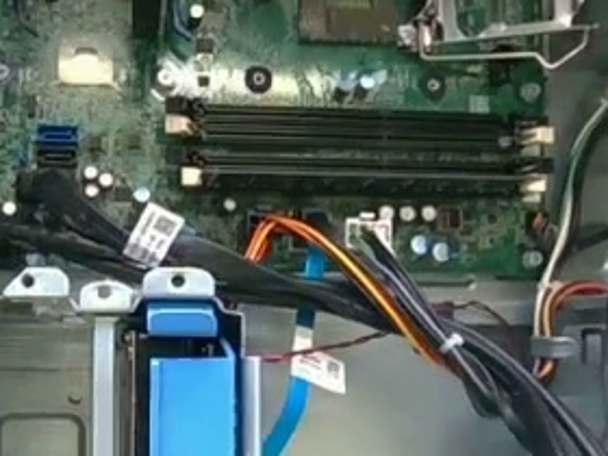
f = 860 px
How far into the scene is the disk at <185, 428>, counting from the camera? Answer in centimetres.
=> 20.3
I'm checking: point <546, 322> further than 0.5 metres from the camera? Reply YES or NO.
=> NO
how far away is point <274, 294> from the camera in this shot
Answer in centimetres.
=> 29.9
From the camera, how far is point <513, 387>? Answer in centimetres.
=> 30.5
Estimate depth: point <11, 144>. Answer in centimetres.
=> 33.9
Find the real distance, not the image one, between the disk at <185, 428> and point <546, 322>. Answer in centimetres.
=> 19.9
